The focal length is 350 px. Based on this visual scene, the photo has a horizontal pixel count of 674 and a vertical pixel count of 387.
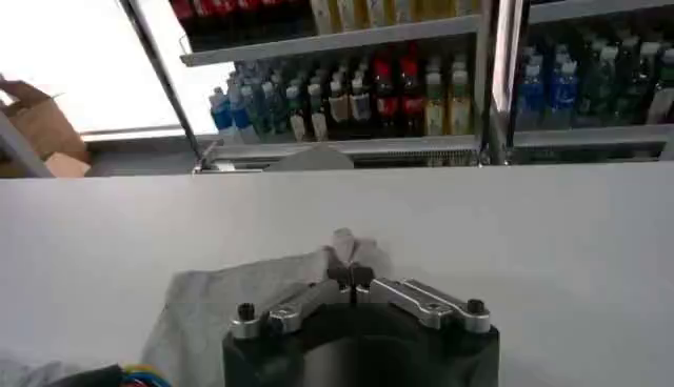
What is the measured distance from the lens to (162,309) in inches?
9.16

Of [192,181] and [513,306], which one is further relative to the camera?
[192,181]

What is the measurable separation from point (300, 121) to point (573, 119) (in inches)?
31.16

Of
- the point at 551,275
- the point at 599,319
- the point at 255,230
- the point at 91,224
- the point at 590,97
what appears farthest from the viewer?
the point at 590,97

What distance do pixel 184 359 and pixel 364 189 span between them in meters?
0.174

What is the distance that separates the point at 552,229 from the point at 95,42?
2422 millimetres

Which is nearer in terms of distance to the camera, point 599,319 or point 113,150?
point 599,319

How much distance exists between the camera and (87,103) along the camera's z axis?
7.223ft

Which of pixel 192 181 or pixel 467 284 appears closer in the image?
pixel 467 284

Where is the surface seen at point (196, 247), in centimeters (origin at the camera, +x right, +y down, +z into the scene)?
(-11.4, 3.8, 27.5)

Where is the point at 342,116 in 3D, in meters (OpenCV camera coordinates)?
(0.006, -0.263, 1.095)

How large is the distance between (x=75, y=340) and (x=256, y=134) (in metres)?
1.049

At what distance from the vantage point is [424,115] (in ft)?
3.399

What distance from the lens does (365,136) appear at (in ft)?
3.658

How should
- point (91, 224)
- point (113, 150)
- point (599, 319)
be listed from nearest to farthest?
point (599, 319) → point (91, 224) → point (113, 150)

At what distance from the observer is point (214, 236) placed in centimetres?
28.1

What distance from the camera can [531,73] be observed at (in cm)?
90.1

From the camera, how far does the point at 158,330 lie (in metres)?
0.219

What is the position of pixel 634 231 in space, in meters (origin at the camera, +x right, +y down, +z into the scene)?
(0.178, 0.019, 0.210)

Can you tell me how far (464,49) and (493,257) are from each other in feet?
3.391

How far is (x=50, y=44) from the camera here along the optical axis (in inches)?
78.18

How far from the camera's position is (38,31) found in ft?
6.383

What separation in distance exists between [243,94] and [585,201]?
1.072 m
